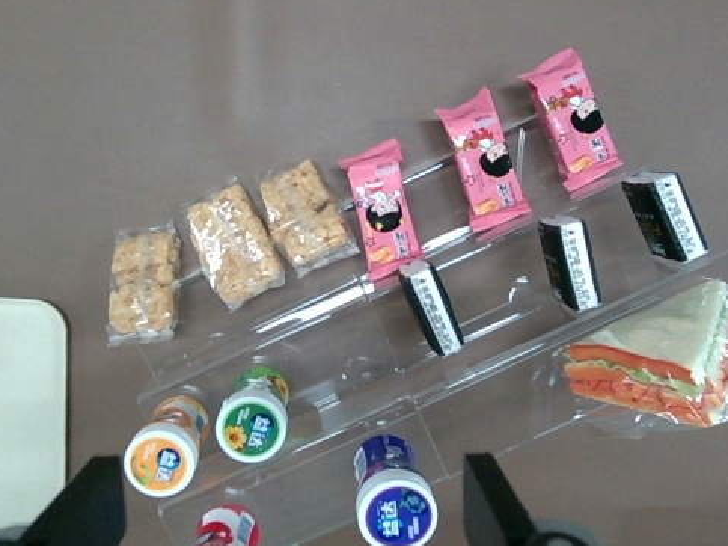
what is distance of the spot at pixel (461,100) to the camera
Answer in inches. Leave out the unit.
23.5
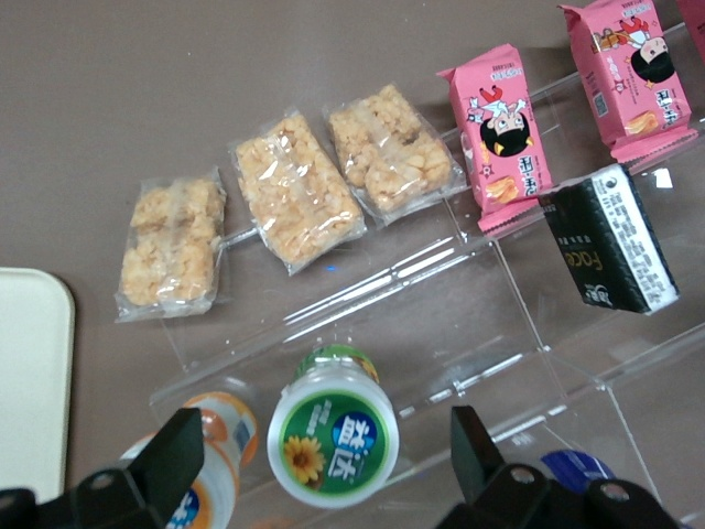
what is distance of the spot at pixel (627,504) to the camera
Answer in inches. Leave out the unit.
3.4
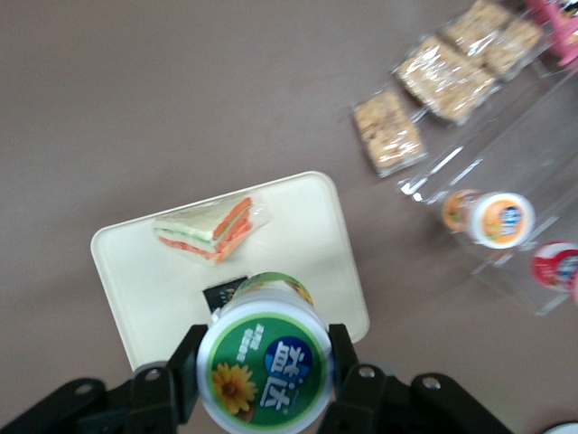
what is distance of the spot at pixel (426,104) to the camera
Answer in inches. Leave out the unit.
18.0
